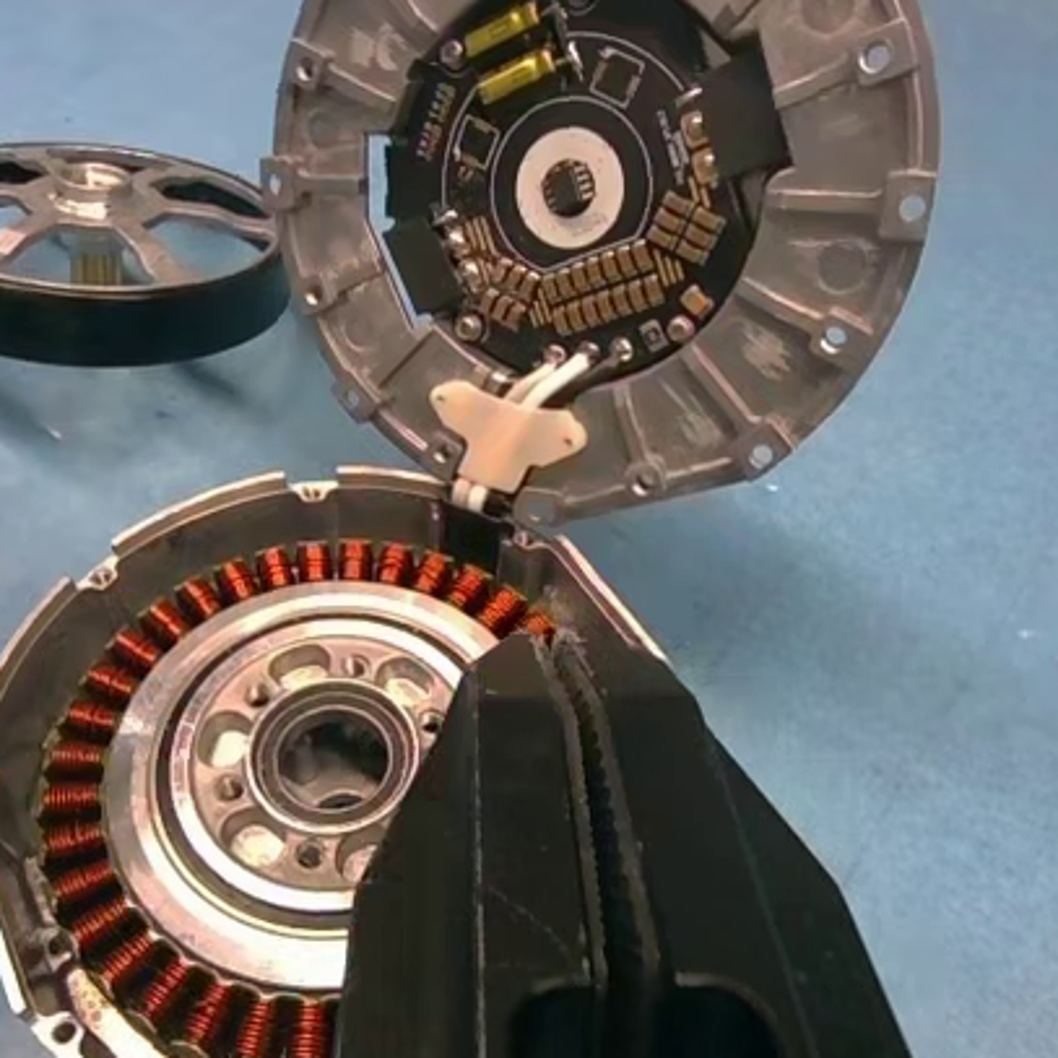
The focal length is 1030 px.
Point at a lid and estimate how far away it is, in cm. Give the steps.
Location: (627, 263)
Edge pixels: (282, 227), (926, 227)
Apparent span = 926 − 282 = 644 px
True span ≈ 9.0 cm
Depth = focal length × true span ÷ apparent span = 1030 × 9.0 ÷ 644 = 14.4 cm
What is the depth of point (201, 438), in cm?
21.0
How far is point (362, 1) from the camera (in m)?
0.142
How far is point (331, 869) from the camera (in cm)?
12.8
